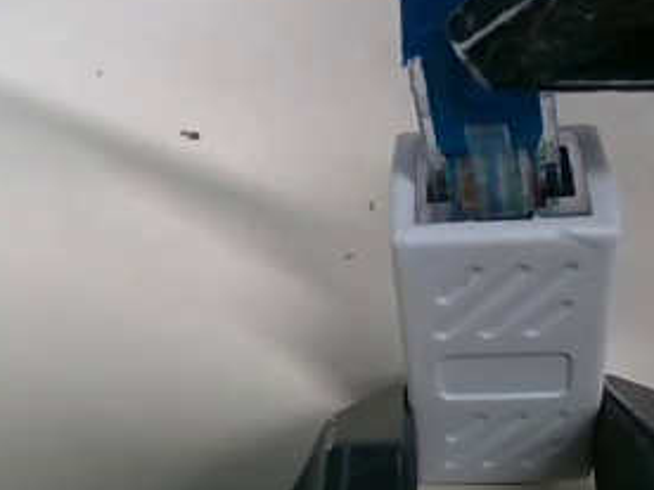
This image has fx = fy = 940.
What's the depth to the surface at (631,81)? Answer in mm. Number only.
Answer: 76
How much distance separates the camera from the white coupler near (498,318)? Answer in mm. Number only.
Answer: 85
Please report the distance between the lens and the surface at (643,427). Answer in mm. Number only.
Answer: 78
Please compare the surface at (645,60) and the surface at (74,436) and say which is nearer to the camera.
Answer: surface at (645,60)
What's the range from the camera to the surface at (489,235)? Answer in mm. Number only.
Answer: 81
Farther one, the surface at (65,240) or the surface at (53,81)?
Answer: surface at (53,81)
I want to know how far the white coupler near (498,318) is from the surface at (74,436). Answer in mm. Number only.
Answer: 50
